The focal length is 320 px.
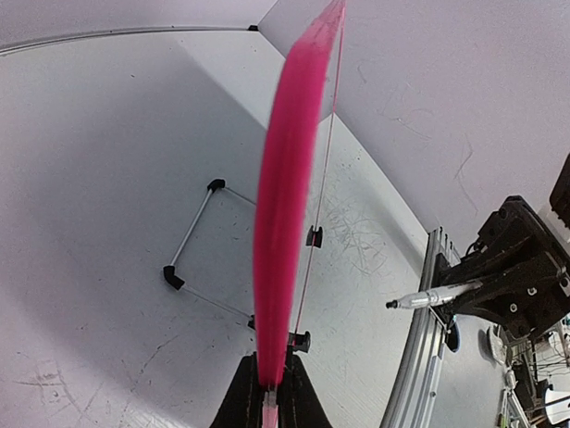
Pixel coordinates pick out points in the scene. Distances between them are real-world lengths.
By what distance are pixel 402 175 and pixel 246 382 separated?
2.563 ft

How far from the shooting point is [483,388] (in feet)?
2.005

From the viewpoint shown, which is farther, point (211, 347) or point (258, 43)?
point (258, 43)

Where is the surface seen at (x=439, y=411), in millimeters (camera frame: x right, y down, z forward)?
(289, 366, 457)

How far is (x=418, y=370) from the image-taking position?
1.503 feet

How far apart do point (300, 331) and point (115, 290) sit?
0.218 metres

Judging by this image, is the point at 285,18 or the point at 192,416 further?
the point at 285,18

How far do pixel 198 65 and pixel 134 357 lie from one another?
0.468 meters

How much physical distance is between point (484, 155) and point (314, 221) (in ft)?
1.634

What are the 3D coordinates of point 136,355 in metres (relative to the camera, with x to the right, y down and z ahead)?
(-0.128, 0.124, 0.235)

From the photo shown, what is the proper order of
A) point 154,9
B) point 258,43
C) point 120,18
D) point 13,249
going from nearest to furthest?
point 13,249 → point 120,18 → point 154,9 → point 258,43

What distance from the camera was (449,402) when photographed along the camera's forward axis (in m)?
0.490

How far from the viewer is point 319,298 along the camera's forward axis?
1.349 feet

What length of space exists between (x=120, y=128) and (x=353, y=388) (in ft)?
1.450

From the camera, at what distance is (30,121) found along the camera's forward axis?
0.254 meters

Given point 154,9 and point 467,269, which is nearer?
point 467,269

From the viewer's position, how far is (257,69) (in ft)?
2.037

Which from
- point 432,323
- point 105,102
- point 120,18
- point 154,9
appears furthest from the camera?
point 432,323

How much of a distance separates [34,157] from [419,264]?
71.4cm

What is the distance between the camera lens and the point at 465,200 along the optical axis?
0.722 meters

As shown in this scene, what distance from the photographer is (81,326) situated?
0.705 ft

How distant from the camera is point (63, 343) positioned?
198 mm

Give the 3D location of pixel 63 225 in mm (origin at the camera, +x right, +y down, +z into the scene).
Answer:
(-205, 12, 242)
